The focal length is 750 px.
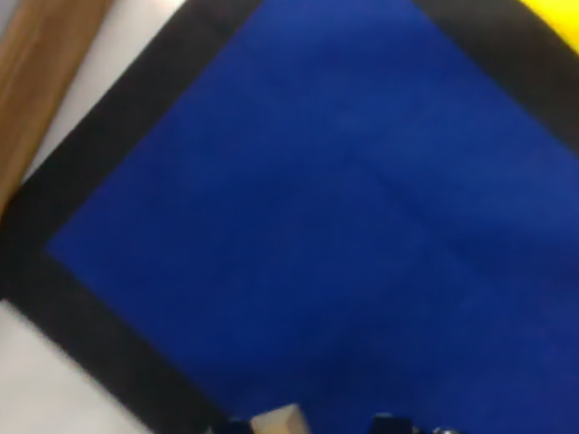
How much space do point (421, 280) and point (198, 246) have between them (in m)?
0.085

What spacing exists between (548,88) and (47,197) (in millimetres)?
190

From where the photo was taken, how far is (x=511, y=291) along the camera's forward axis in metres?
0.275

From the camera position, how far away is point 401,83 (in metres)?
0.275

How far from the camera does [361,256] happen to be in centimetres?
28.0

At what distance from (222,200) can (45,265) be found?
0.234 ft

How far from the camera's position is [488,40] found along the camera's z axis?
0.891 feet

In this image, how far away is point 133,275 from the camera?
287 mm

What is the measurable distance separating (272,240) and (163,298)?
0.047 meters

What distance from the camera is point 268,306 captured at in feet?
0.929

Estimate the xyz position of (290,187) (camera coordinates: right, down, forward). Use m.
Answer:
(0.000, -0.011, 0.280)

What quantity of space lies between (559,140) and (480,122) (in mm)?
30

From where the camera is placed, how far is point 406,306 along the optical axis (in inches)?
10.98

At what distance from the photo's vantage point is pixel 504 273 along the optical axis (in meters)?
0.275

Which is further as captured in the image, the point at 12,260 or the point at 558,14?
the point at 12,260

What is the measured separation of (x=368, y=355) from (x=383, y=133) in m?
0.083

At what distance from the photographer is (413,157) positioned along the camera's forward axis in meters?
0.276

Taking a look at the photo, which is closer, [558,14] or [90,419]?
[558,14]

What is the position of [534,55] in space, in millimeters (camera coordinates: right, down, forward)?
(89, -59, 270)

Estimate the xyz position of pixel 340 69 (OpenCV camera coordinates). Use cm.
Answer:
(1.9, -5.5, 27.7)
